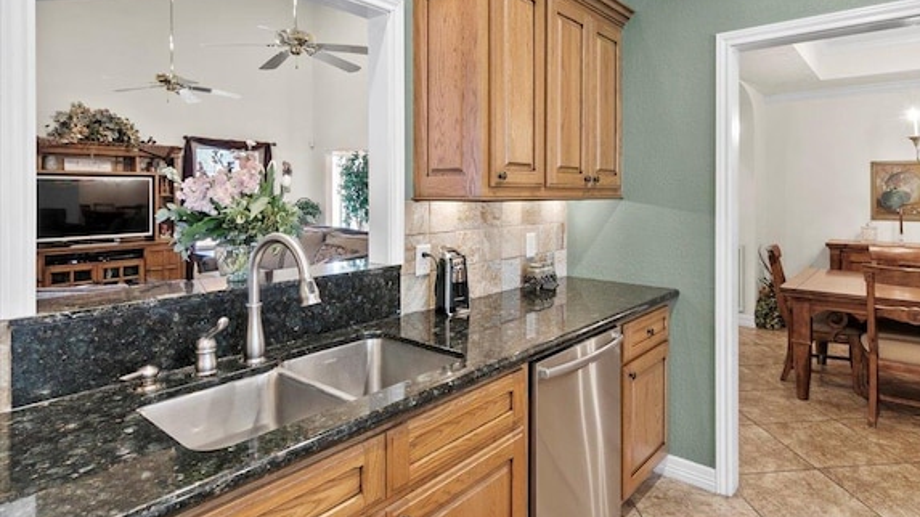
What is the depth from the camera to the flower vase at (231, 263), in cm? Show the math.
Edges: (234, 244), (234, 288)
Physical size parallel to the image plane ≈ 14.4 cm
Apparent size = 288 - 244 = 44 px
Focal length ≈ 520 px
Depth = focal length × physical size / apparent size = 520 × 14.4 / 44 = 170.2 cm
